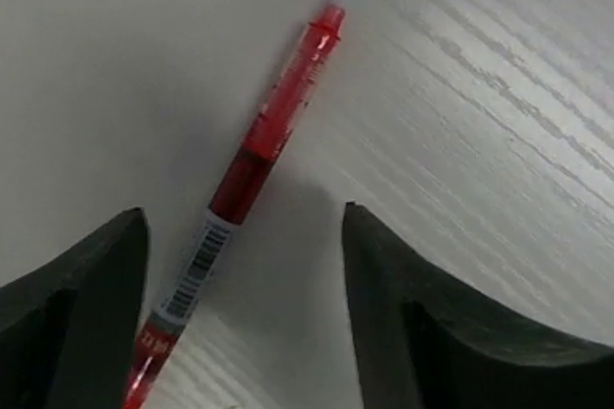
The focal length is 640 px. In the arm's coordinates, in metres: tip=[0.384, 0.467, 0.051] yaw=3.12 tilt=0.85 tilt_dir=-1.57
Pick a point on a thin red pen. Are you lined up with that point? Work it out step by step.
Thin red pen: at (260, 122)
Where the gripper would land if it went straight down: (246, 213)
Error right in the picture ≈ 0.004 m
Error up in the picture ≈ 0.023 m
Picture right, in the arm's axes = (cos(yaw), sin(yaw)) = (cos(3.12), sin(3.12)) = (-1.000, 0.022)
Picture up, in the arm's axes = (-sin(yaw), cos(yaw)) = (-0.022, -1.000)
Move = error right × picture right + error up × picture up = 0.004 × (-1.000, 0.022) + 0.023 × (-0.022, -1.000) = (-0.005, -0.023) m
Goal = tip + move = (0.384, 0.467) + (-0.005, -0.023) = (0.379, 0.444) m
Length of the move = √((-0.005)² + (-0.023)²) = 0.024 m
Lined up (within 0.02 m)? 0.024 ≥ 0.02, so no
